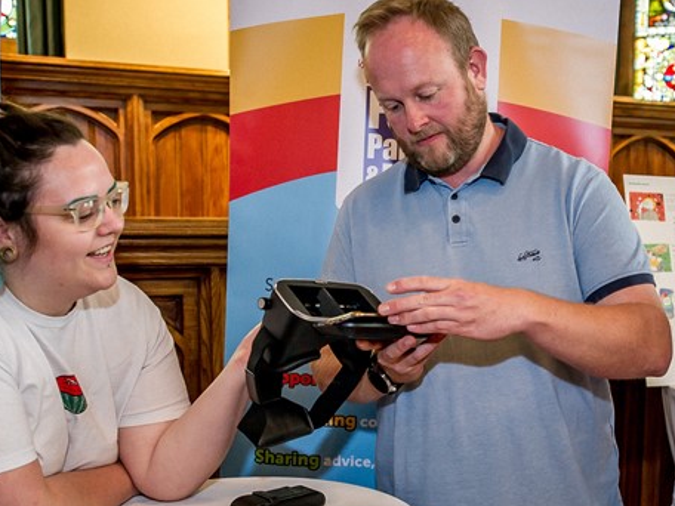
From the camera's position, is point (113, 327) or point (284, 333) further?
point (113, 327)

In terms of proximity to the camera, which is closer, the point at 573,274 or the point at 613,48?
the point at 573,274

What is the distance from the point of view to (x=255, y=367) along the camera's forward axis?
1.25 m

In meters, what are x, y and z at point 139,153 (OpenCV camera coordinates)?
(-0.99, -0.50, 4.58)

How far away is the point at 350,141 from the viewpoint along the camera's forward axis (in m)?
2.17

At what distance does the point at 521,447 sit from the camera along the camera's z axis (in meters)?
1.38

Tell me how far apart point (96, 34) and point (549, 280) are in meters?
4.31

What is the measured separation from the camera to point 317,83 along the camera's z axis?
2193mm

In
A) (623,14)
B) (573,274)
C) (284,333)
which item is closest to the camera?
(284,333)

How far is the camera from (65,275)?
1.36 metres

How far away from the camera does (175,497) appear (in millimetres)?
1399

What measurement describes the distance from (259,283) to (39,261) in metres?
0.87

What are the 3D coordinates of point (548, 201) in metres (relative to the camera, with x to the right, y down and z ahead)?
(0.37, -0.09, 1.46)

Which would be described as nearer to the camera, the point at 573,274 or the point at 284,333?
the point at 284,333

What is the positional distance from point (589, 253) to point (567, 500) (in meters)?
0.43

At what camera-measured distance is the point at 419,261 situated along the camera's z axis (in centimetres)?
151

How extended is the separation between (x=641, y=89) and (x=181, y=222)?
5.05 metres

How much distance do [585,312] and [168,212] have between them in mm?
3643

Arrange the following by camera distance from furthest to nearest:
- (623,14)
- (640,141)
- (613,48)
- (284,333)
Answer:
1. (623,14)
2. (640,141)
3. (613,48)
4. (284,333)

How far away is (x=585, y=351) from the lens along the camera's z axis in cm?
128

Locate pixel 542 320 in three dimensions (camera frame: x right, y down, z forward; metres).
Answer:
(0.31, 0.10, 1.24)

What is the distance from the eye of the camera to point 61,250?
1.35 m

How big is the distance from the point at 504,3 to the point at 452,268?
955 millimetres
